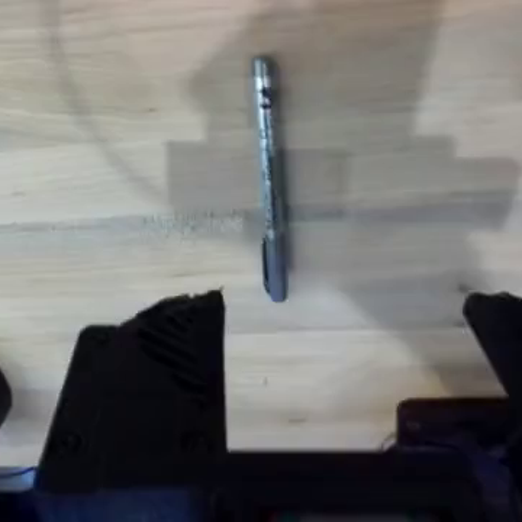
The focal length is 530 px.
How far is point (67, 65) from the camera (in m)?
0.279
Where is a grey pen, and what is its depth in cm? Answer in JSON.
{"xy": [264, 65], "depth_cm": 26.0}
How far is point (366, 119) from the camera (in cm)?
27.5
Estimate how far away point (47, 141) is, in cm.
30.1
